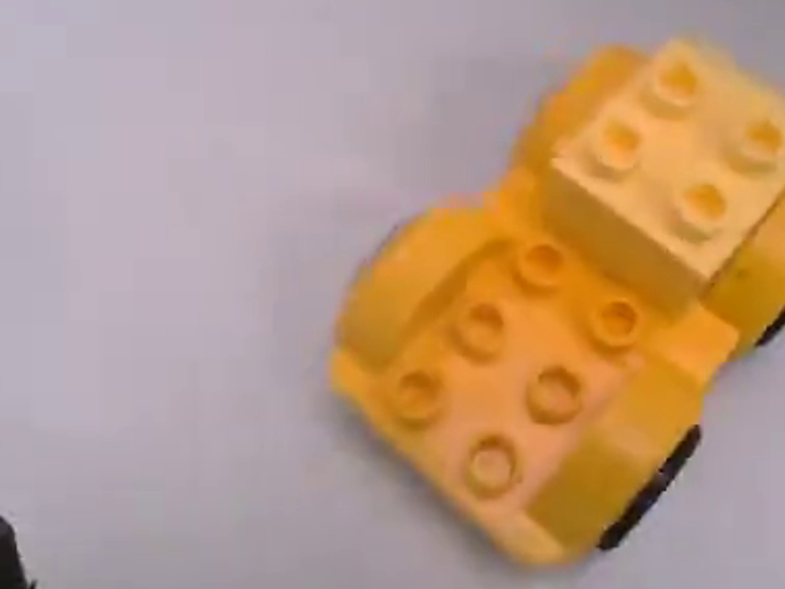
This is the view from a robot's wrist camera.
Input: For the paler yellow block @ (694, 157) to come early in a sideways sweep across the picture, which side should the sweep start on, left or right?
A. left
B. right
Output: B. right
Input: Does moving the paler yellow block @ (694, 157) a short way to the left in the image take it farther from the chassis?
A. yes
B. no
Output: B. no
